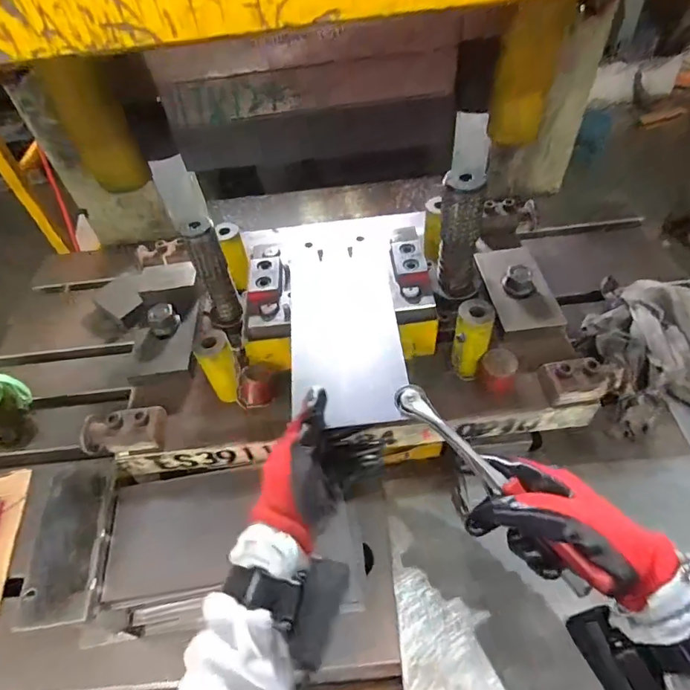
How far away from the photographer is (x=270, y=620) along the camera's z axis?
0.33 m

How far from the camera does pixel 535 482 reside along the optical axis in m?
0.37

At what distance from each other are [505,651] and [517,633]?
0.02 metres

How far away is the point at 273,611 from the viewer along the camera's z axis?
33.8 cm

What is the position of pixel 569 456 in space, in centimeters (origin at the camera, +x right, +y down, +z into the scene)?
(31.3, 15.5, 64.5)

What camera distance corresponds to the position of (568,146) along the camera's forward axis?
0.93 m

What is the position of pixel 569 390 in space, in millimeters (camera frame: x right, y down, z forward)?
(252, 51, 521)

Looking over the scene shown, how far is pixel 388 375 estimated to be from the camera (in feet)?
1.59

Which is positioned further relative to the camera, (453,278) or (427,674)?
(453,278)

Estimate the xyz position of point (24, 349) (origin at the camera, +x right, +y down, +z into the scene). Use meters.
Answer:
(-0.660, 0.010, 0.954)

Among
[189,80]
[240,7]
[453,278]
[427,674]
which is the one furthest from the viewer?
[453,278]

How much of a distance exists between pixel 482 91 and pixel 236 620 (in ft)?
1.39

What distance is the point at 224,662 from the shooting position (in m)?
0.31

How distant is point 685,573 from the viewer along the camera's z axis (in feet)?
1.01

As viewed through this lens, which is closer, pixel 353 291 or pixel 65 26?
pixel 65 26

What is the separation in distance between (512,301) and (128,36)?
0.57m

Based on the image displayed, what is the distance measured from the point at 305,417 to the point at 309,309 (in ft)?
0.55

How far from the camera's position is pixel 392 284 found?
56.1cm

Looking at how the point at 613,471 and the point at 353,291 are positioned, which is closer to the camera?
the point at 353,291

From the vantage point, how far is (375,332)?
52.0cm

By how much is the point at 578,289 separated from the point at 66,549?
2.925 feet

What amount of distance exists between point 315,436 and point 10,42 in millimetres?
361

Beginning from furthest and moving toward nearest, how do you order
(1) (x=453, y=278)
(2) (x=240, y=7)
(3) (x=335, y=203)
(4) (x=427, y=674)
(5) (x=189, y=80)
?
1. (3) (x=335, y=203)
2. (1) (x=453, y=278)
3. (4) (x=427, y=674)
4. (5) (x=189, y=80)
5. (2) (x=240, y=7)
